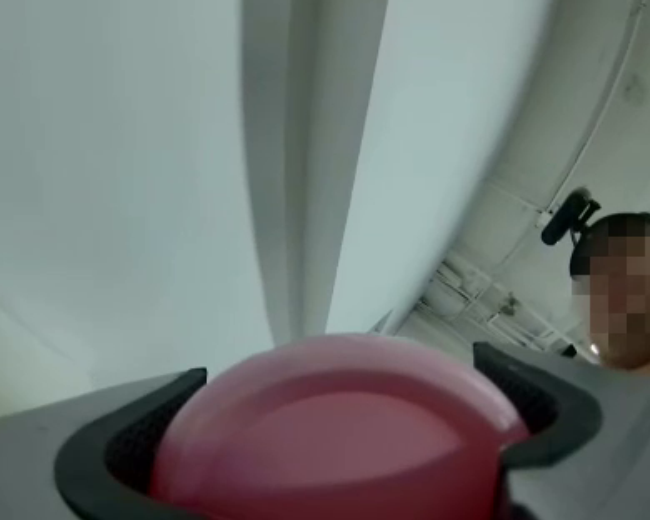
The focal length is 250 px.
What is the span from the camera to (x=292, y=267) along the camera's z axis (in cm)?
88.1

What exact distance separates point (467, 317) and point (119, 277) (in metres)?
2.91

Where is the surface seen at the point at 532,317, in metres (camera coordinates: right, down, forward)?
(1.975, 0.609, 1.984)

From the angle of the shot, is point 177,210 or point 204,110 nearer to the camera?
point 204,110

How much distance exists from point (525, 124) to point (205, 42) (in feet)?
6.32

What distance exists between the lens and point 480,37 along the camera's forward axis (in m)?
0.44

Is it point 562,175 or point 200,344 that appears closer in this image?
point 200,344

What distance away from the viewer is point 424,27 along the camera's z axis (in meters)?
0.32

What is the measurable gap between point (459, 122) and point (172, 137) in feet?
2.61

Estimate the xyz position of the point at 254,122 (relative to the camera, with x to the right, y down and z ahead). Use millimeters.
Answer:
(-143, -268, 442)

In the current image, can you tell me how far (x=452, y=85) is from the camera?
1.663ft

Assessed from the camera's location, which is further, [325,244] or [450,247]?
[450,247]

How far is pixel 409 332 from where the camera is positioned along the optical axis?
2779 mm

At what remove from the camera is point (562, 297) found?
5.689 ft

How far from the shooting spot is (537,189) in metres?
1.41

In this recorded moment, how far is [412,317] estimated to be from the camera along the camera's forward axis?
2.88 metres

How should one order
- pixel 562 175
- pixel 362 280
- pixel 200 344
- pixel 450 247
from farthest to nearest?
pixel 450 247 > pixel 562 175 > pixel 362 280 > pixel 200 344

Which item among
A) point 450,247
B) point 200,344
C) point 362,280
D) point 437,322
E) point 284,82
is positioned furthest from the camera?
point 437,322

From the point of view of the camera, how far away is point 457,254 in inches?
87.23

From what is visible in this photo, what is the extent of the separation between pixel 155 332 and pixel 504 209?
7.317ft

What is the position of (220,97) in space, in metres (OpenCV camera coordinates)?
(-0.186, -0.277, 0.366)

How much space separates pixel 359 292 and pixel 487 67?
3.084 feet

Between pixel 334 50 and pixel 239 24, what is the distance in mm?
176
